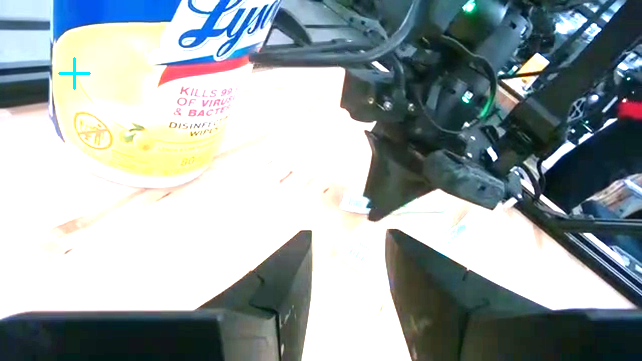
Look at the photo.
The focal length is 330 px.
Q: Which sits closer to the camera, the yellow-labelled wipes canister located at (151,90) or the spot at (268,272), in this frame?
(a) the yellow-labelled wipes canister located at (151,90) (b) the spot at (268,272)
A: (b) the spot at (268,272)
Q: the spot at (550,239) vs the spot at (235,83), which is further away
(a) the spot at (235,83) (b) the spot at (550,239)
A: (b) the spot at (550,239)
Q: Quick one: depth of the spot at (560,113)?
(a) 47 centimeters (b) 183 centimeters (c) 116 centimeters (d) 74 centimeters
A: (a) 47 centimeters
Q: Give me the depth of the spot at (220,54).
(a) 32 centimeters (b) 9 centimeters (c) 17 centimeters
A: (c) 17 centimeters
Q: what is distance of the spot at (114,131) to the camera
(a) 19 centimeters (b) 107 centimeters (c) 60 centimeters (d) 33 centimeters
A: (a) 19 centimeters
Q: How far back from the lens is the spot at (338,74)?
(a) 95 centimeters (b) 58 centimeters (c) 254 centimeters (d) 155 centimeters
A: (b) 58 centimeters
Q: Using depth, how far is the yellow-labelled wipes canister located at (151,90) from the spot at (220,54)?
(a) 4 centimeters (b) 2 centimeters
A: (a) 4 centimeters
